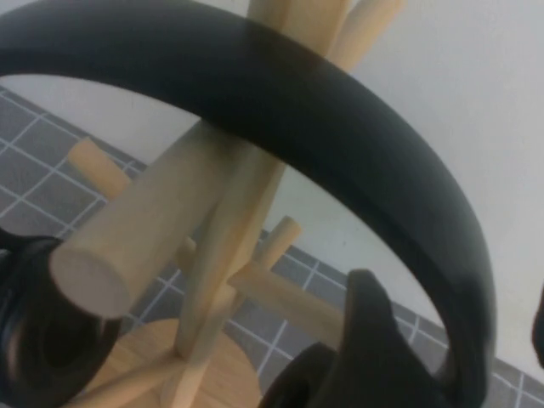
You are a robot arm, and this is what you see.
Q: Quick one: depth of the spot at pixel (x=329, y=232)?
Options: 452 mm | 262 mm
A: 452 mm
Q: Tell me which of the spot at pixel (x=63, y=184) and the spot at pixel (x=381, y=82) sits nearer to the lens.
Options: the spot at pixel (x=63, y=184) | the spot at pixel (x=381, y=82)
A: the spot at pixel (x=381, y=82)
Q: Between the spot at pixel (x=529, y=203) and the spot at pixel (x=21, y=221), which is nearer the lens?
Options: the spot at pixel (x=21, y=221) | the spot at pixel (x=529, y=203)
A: the spot at pixel (x=529, y=203)
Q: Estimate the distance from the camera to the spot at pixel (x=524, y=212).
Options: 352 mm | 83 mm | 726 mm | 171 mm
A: 352 mm
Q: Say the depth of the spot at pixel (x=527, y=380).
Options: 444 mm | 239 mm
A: 444 mm
